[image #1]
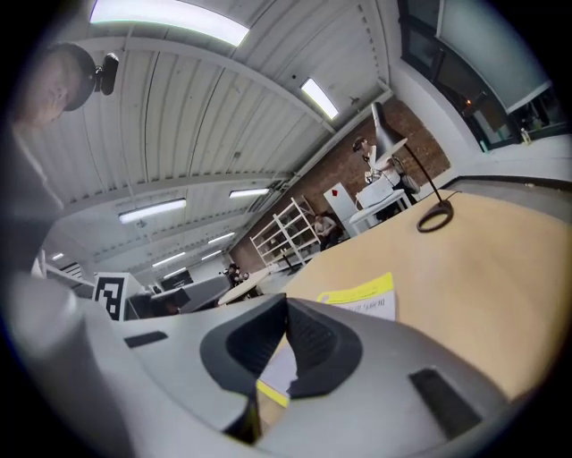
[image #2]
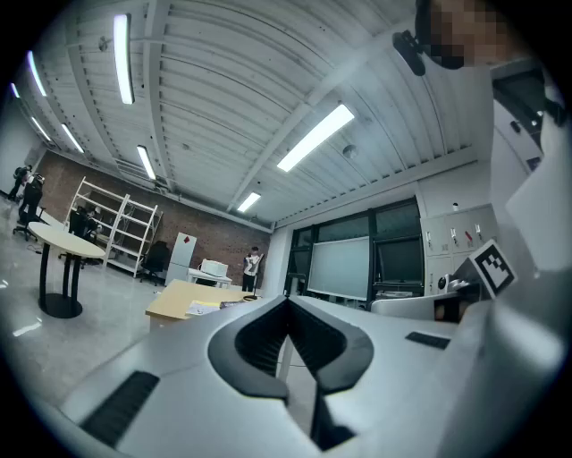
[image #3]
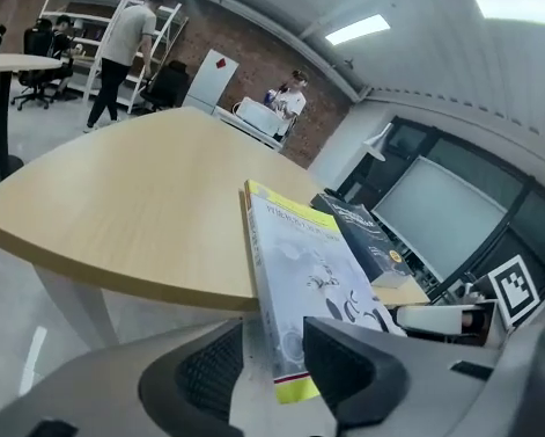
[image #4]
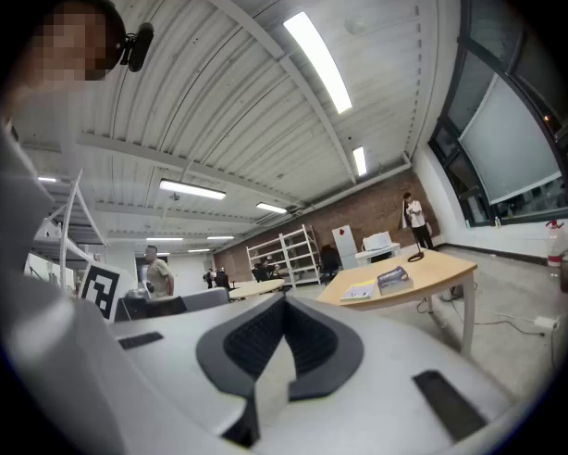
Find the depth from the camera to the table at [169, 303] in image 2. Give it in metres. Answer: 0.64 meters
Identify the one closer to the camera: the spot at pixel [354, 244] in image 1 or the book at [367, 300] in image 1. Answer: the book at [367, 300] in image 1
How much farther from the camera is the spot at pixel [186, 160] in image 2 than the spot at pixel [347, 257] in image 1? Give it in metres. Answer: 1.77 meters
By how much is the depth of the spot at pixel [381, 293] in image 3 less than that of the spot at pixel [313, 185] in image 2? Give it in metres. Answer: 2.41 meters
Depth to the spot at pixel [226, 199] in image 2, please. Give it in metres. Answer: 3.97 meters
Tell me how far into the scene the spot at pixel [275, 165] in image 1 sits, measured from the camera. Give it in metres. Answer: 3.47 meters
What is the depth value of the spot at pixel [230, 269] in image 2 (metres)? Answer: 4.29 meters
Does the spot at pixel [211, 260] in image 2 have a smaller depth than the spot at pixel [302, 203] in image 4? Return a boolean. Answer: true
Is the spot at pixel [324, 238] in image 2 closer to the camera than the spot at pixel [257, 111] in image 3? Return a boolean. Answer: false
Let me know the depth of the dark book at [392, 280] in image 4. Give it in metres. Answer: 0.66 meters
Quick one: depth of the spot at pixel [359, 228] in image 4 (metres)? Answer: 4.14 meters
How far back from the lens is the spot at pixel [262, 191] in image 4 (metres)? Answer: 3.23 meters
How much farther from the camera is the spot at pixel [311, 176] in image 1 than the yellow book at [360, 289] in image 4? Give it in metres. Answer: 3.21 meters
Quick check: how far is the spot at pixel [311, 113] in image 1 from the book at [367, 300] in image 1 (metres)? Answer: 2.88 meters
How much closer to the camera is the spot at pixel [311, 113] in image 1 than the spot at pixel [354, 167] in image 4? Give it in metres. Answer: 1.38 meters
